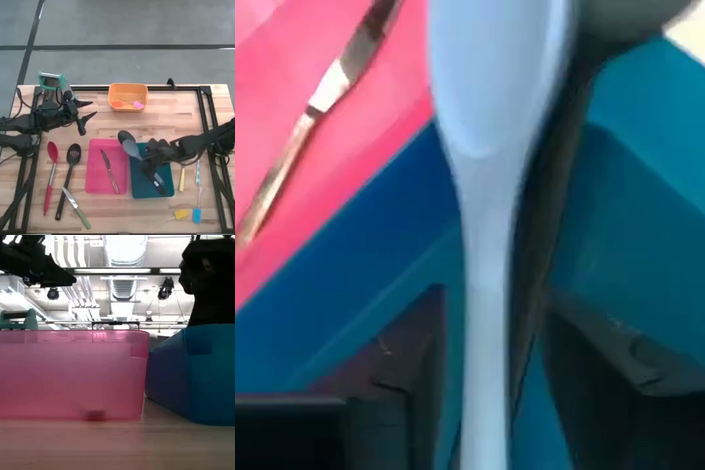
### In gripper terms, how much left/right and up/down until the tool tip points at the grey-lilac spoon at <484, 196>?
left by 3 millimetres, up by 22 millimetres

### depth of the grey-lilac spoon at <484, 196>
about 124 millimetres

